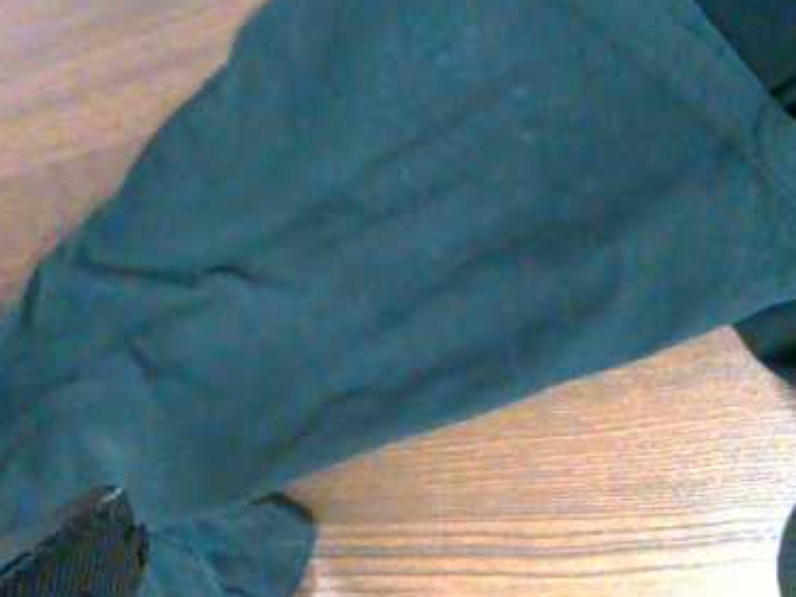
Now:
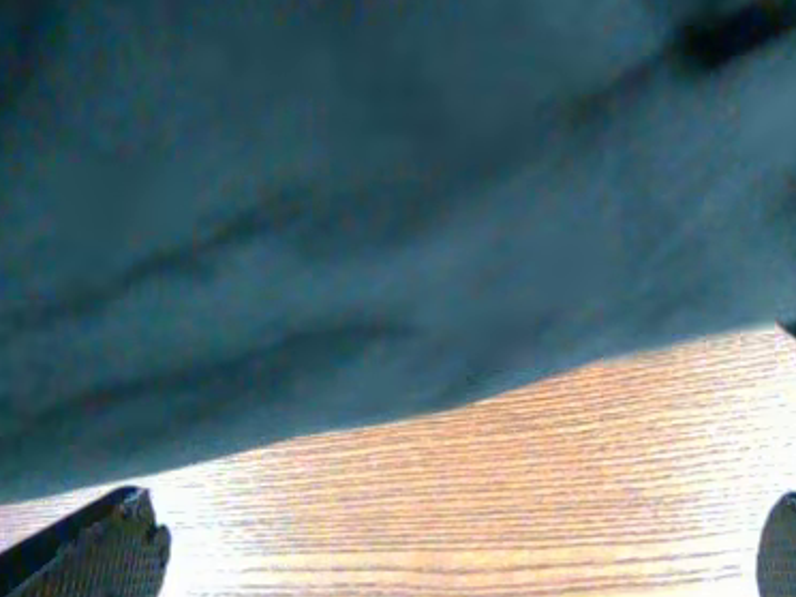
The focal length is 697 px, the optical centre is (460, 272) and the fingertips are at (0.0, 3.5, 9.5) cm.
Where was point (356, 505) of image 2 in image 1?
[464, 486]
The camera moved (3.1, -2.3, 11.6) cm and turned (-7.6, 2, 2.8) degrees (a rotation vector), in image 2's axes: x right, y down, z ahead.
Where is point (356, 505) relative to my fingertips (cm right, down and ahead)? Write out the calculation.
In image 1: (464, 486)
Lens distortion: small
Without the rotation = (464, 486) rotated by (7.6, -2, -2.8) degrees = (448, 388)
Shift in y = 388 - 505 = -117 px
Pixels from centre = 388 - 272 = 116 px
Depth = (focal length * move down - pixels from centre * move ahead) / shift = (697 * (-2.3) - 116 * 11.6) / (-117) = (-1603.1 - 1345.6) / (-117) = -2948.7 / (-117) = 25.2 cm
Right of the camera = (x - centre x) * depth / focal length = (356 - 460) * 25.2 / 697 = -3.8 cm
Down from the camera = (y - centre y) * depth / focal length = (505 - 272) * 25.2 / 697 = 8.4 cm
From the fingertips = (right, down, depth) - fingertips = (-3.8, 8.4, 25.2) - (0.0, 3.5, 9.5) = (-3.8, 4.9, 15.7) cm
Between the fingers? no
